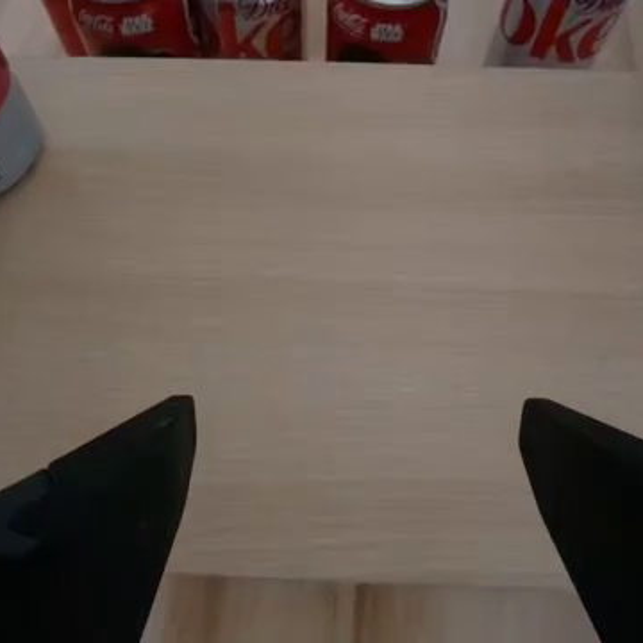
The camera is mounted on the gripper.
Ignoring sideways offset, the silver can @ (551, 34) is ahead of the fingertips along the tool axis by 27 cm.
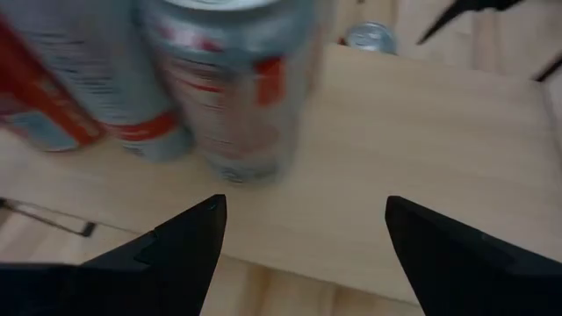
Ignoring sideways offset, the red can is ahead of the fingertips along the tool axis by 6 cm.
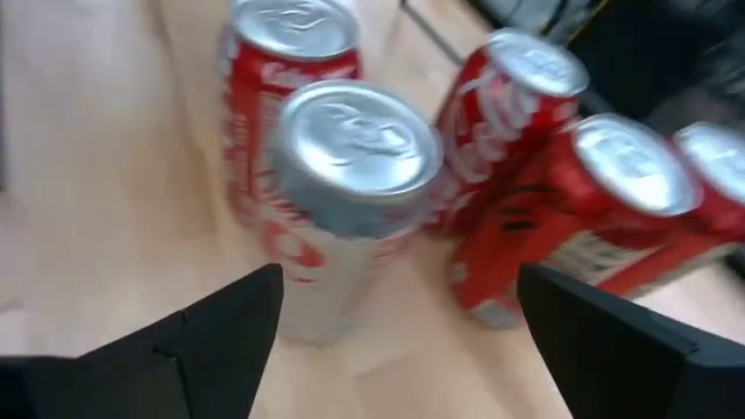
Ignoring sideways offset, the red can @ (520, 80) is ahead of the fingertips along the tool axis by 9 cm.
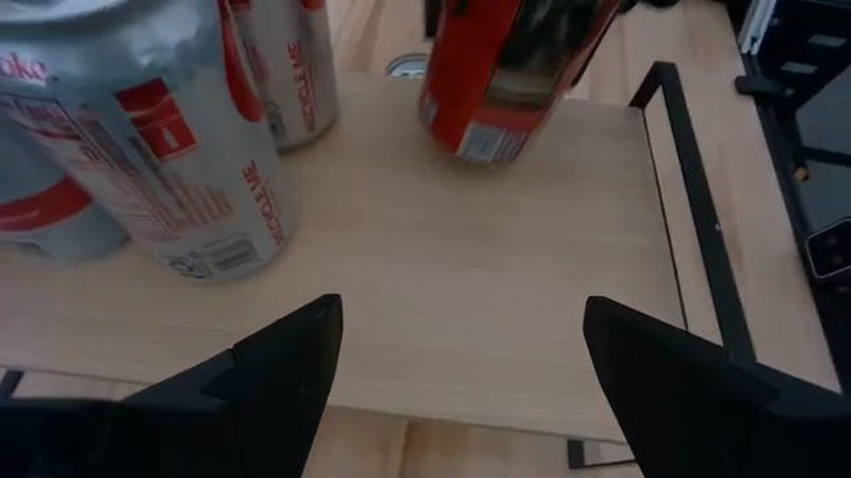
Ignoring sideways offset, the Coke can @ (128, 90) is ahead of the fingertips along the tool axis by 1 cm.
